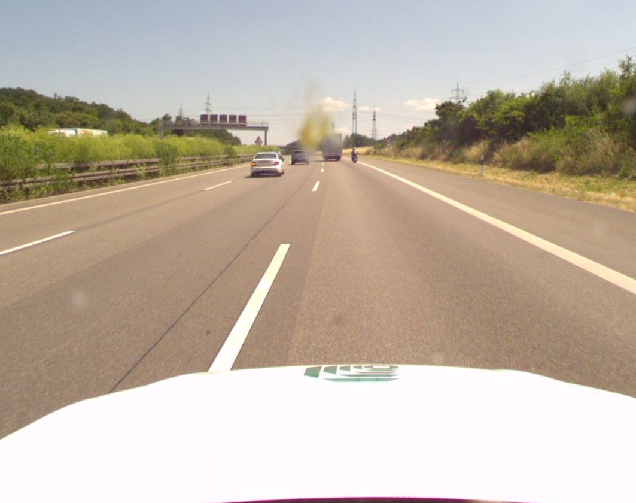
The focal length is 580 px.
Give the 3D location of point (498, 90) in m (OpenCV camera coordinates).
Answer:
(14.71, -12.84, 44.89)

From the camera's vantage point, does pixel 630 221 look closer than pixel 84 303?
No

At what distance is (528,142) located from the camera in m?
32.8

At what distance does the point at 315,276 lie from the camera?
23.4 feet

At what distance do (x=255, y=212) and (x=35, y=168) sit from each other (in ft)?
30.9

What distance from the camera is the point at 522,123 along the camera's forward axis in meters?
36.0

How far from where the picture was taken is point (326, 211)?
1419 cm

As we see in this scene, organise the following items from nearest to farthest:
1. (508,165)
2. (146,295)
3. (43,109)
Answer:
1. (146,295)
2. (508,165)
3. (43,109)

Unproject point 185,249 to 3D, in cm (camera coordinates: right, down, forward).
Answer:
(-206, -8, 933)

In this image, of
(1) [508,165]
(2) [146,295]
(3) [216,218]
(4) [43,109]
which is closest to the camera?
(2) [146,295]

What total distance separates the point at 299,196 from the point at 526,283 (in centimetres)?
1309

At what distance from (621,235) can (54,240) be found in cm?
994

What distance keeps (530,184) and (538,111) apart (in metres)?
16.3

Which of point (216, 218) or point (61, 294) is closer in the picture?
point (61, 294)

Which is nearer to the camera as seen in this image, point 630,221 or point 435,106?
point 630,221

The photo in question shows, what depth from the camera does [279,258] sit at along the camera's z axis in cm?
832

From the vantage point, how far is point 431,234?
10252 millimetres

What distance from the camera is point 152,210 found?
16.0 meters

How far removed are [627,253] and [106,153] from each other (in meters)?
22.7

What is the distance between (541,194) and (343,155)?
55355 millimetres

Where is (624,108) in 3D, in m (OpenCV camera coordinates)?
(13.66, -6.23, 24.50)

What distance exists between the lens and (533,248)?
8583 millimetres

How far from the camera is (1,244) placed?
1078 cm
